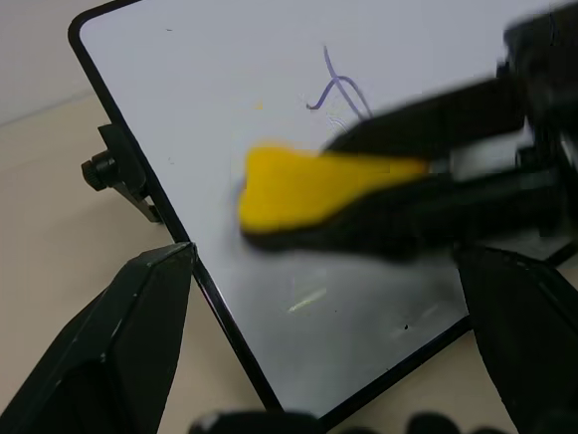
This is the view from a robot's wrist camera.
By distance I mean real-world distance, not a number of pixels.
need distance the point at (457, 201) to the point at (528, 433)
Roughly is fine. Answer: 5 cm.
So how far away from us is the point at (116, 423) in this picture? Roughly is fine. Answer: 6 cm.
How much is the distance from the point at (188, 120) to the point at (327, 50)? Roughly is fine. Answer: 7 cm.
Which is closer: the point at (528, 433), the point at (188, 120)? Answer: The point at (528, 433).
Distance to the point at (457, 201) exceeds distance to the point at (533, 421) by how much? Roughly is fine. Answer: 3 cm.
what depth is the point at (327, 50) at
Roughly is fine. Answer: 18 cm.
